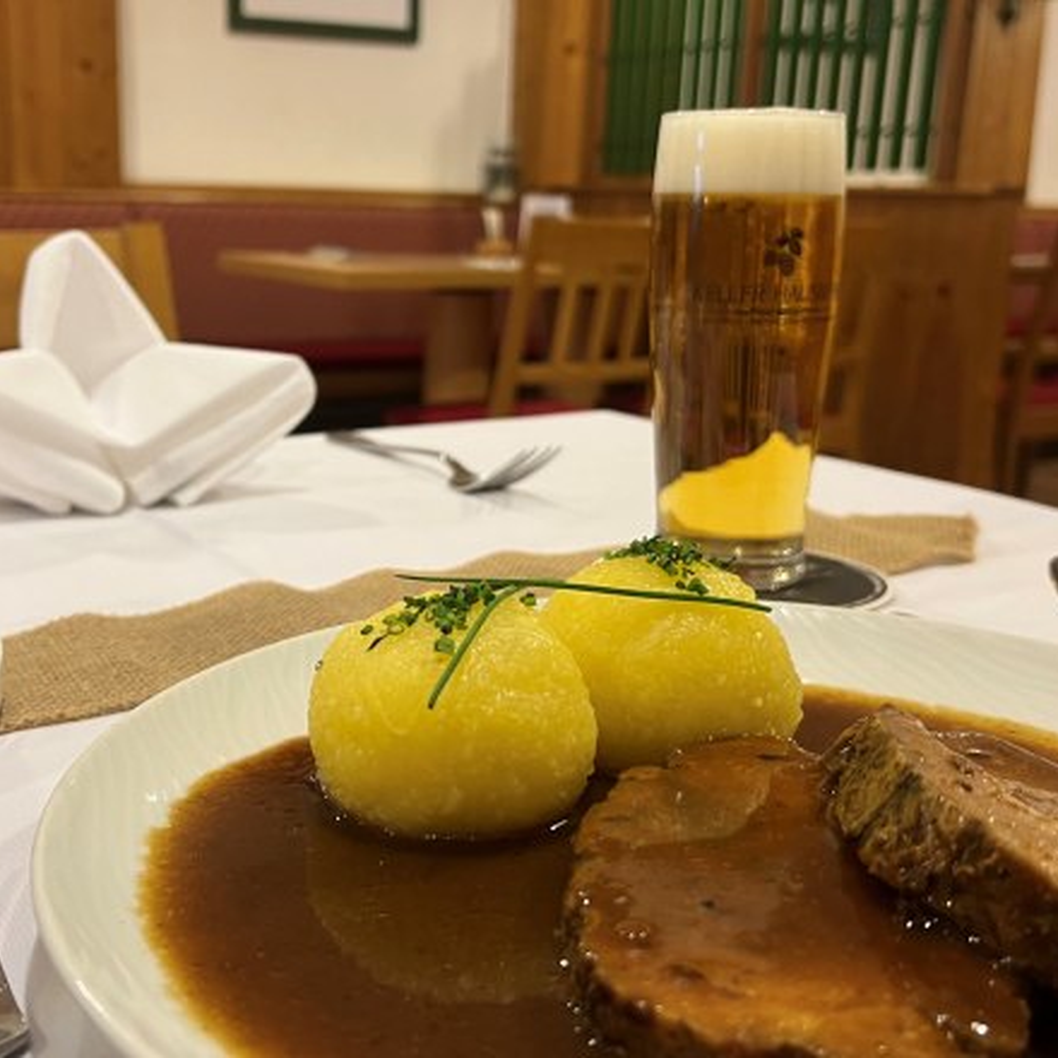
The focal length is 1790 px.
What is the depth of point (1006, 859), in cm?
35.5
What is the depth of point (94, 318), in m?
0.795
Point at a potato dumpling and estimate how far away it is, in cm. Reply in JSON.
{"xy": [462, 736], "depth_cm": 40.6}
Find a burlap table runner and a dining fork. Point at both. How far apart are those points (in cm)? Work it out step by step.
Burlap table runner: pixel (277, 614), depth ≈ 60.1 cm
Dining fork: pixel (453, 465), depth ≈ 82.1 cm
Gap in the image plane ≈ 8.5 cm
Depth gap = 82.1 - 60.1 = 22.0 cm
Total distance = √(gap in the image plane² + depth gap²) = √(8.5² + 22.0²) = 23.6 cm
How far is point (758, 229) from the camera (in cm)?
60.3
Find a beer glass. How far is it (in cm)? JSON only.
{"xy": [741, 325], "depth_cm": 61.6}
